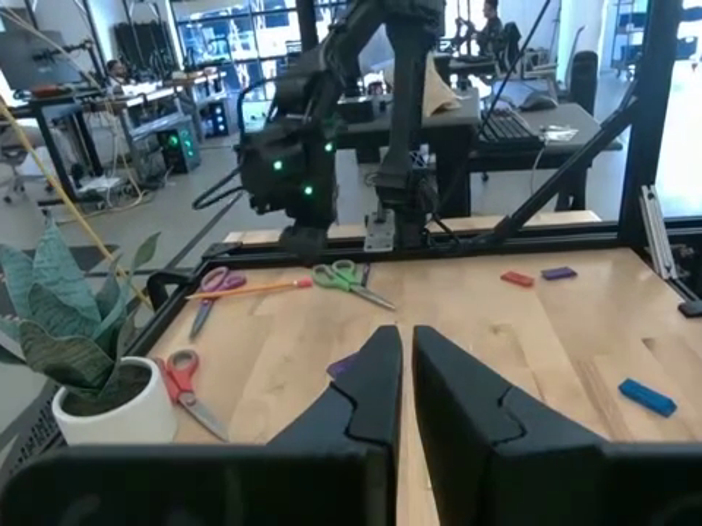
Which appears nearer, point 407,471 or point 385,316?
point 407,471

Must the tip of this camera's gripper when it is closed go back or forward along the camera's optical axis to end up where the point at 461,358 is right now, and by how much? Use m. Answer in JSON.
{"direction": "back", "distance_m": 0.023}

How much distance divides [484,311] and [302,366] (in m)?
0.257

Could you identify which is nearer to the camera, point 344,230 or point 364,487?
point 364,487

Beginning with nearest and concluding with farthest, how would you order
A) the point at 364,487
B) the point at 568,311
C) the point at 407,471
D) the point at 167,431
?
the point at 364,487 → the point at 407,471 → the point at 167,431 → the point at 568,311

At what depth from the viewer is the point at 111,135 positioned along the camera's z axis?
4362 millimetres

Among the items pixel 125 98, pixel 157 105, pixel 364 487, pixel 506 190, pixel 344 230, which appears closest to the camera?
pixel 364 487

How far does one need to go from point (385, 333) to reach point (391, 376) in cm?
2.3

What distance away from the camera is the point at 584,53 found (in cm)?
226.1

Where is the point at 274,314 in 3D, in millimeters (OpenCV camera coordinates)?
(-112, 76, 697)

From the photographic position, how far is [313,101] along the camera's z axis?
0.556 metres

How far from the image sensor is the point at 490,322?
61.9 cm

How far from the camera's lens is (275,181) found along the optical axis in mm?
549

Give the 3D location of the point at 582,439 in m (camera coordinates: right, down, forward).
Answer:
(0.029, 0.022, 0.058)

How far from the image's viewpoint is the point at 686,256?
30.08 inches

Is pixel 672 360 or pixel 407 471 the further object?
pixel 672 360

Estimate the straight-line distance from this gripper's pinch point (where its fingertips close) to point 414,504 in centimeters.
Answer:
34.1

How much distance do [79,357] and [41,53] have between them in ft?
14.168

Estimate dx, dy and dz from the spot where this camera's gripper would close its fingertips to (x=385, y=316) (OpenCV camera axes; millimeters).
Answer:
(35, 55, 552)

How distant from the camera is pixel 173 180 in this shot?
4.734 meters

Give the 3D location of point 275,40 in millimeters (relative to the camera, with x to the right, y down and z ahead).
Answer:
(-780, -2314, 4935)

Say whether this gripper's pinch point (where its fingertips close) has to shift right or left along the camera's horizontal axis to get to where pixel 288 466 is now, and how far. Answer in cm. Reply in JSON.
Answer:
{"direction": "left", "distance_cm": 1.8}

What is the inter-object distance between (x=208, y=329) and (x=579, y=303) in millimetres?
519

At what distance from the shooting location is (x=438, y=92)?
121.9cm

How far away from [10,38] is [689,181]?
4915 millimetres

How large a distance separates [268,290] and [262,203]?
0.192 m

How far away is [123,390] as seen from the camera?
46.5cm
